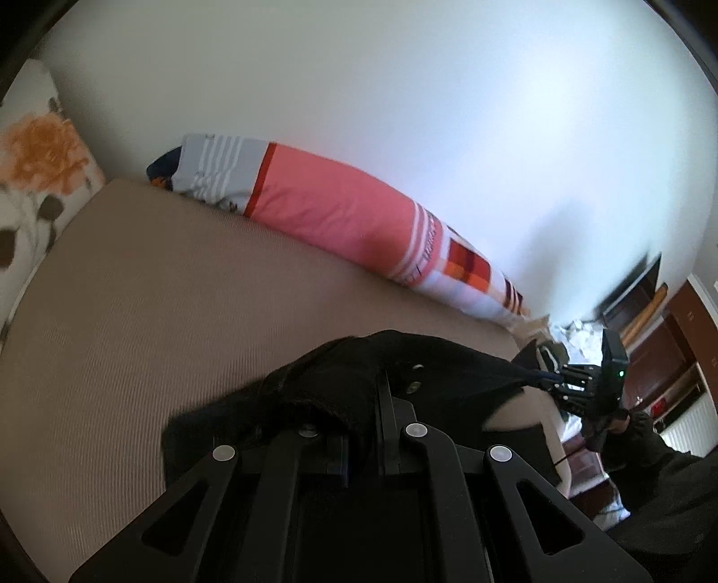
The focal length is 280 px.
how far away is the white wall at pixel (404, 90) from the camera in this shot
The white wall at pixel (404, 90) sits about 37.3 cm away.
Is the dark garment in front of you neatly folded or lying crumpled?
The dark garment is lying crumpled.
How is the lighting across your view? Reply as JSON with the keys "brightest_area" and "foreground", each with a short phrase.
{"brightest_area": "upper part of the wall", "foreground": "dark"}
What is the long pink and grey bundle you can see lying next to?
The pale wall
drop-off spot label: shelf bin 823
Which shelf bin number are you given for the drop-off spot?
The drop-off spot is shelf bin 823.
